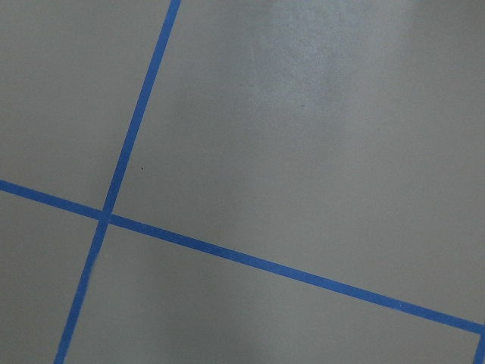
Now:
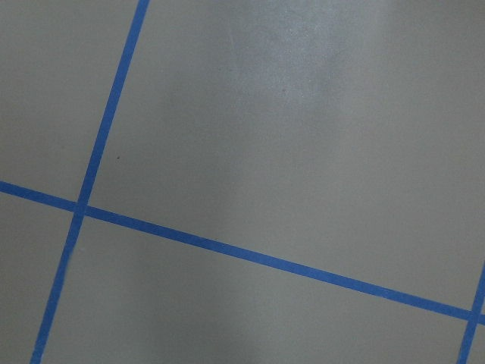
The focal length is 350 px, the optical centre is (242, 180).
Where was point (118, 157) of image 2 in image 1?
[142, 168]
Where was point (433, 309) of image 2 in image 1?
[446, 322]
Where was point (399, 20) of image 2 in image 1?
[416, 39]
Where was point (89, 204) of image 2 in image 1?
[113, 212]
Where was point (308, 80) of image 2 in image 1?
[326, 96]
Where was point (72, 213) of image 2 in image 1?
[97, 221]
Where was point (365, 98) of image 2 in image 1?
[381, 115]
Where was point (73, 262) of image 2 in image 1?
[96, 267]
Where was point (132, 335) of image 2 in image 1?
[152, 340]
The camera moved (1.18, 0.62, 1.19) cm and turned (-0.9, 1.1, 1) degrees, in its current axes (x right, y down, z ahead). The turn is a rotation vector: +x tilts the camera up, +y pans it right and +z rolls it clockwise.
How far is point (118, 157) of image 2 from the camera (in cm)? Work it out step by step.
In image 1: (142, 168)
Lens distortion: small
Corrected for the turn = (142, 168) rotated by (0.9, -1.1, -1) degrees = (134, 164)
Parallax in x = 134 − 118 = 16 px
Pixels from centre = 134 − 242 = -108 px
Depth = (focal length × move right − pixels from centre × move ahead) ÷ parallax = (350 × 1.18 − (-108) × 1.19) ÷ 16 = (413 − (-128.52)) ÷ 16 = 541.52 ÷ 16 = 33.8 cm
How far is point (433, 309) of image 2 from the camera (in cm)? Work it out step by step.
In image 1: (446, 322)
Lens distortion: small
Corrected for the turn = (446, 322) rotated by (0.9, -1.1, -1) degrees = (438, 311)
Parallax in x = 438 − 433 = 5 px, too small to triangulate
Estimated depth ≈ 34.6 cm
